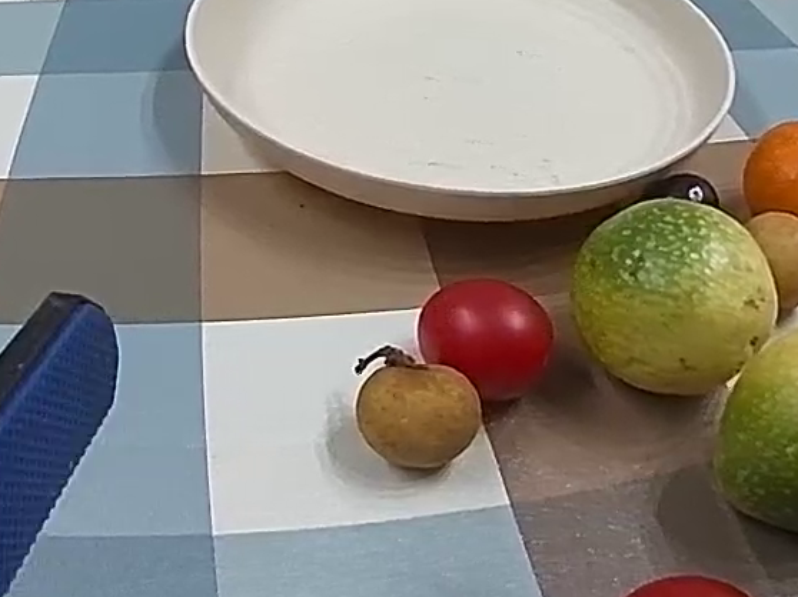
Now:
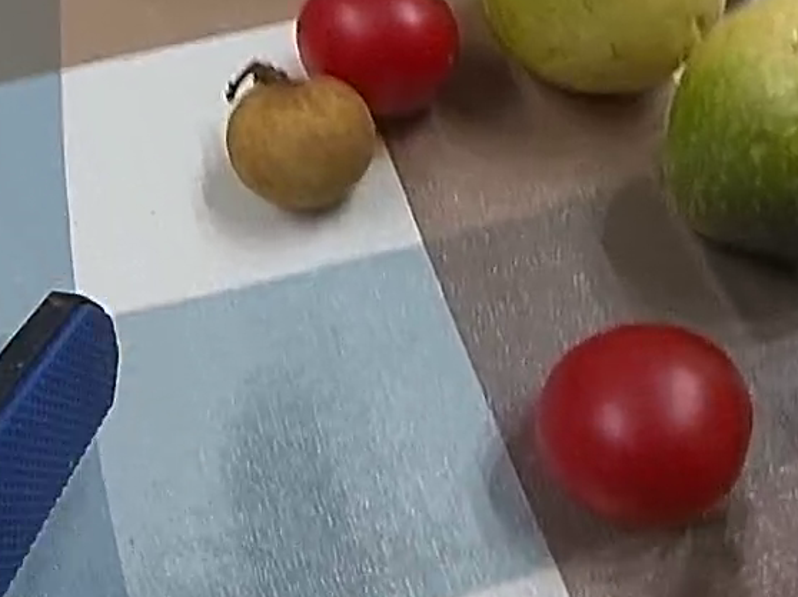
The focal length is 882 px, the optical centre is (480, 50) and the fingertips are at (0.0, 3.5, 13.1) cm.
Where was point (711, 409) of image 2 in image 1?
out of view
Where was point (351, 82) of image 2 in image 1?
[463, 370]
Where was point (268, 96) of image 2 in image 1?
[397, 376]
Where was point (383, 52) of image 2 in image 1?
[492, 349]
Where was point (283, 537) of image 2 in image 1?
out of view
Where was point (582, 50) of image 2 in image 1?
[657, 361]
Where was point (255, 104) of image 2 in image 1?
[386, 382]
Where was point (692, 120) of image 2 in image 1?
[741, 422]
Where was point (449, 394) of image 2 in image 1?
out of view
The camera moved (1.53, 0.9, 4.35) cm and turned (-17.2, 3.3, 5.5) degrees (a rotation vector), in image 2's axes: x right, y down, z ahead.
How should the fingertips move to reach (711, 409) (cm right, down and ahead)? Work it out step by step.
Same point in image 1: out of view, so can't triangulate
Estimated depth ≈ 12.6 cm
Right of the camera ≈ 3.6 cm
Down from the camera ≈ 5.6 cm
Offset = (right, down, depth) - fingertips = (3.6, 5.6, 12.6) - (0.0, 3.5, 13.1) = (3.6, 2.1, -0.5) cm
Is that point where the fingertips would close? no
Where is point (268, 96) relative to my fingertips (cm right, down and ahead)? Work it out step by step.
Same point in image 1: (397, 376)
Lens distortion: noticeable, but triangulation still works here
Without the rotation = (397, 376) rotated by (17.2, -3.3, -5.5) degrees = (370, 107)
Disparity in x = 370 - 268 = 102 px
Pixels from centre = 370 - 480 = -110 px
Depth = (focal length * move right - pixels from centre * move ahead) / disparity = (882 * 1.53 - (-110) * 4.35) / 102 = (1349.46 - (-478.5)) / 102 = 1827.96 / 102 = 17.9 cm
Right of the camera = (x - centre x) * depth / focal length = (268 - 480) * 17.9 / 882 = -4.3 cm
Down from the camera = (y - centre y) * depth / focal length = (96 - 50) * 17.9 / 882 = 0.9 cm
Offset = (right, down, depth) - fingertips = (-4.3, 0.9, 17.9) - (0.0, 3.5, 13.1) = (-4.3, -2.6, 4.8) cm
Is that point where the fingertips would close? no
